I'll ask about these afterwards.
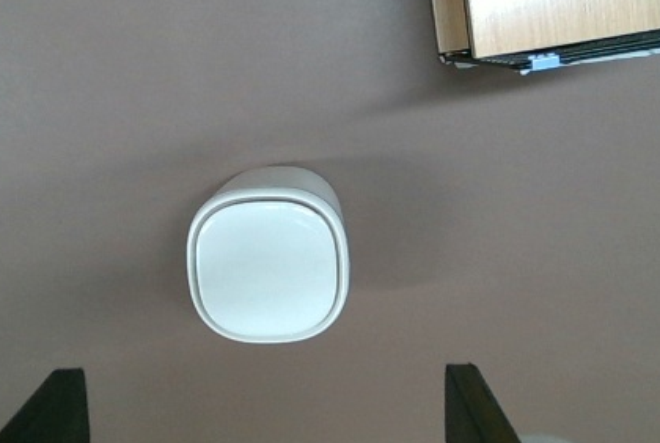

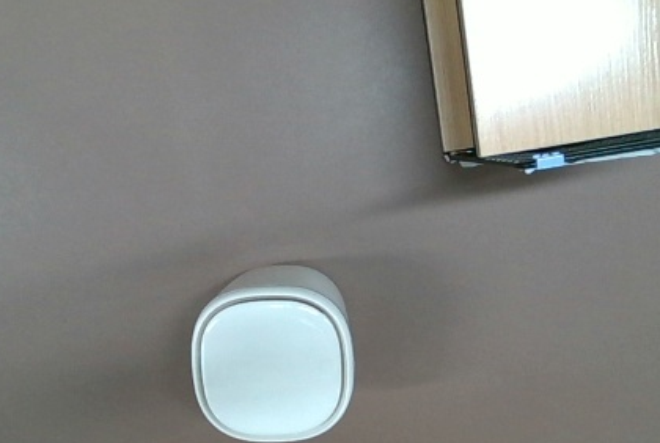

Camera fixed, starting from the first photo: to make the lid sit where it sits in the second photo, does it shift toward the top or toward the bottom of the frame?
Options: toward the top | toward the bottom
toward the bottom
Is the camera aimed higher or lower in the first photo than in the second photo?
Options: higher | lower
lower
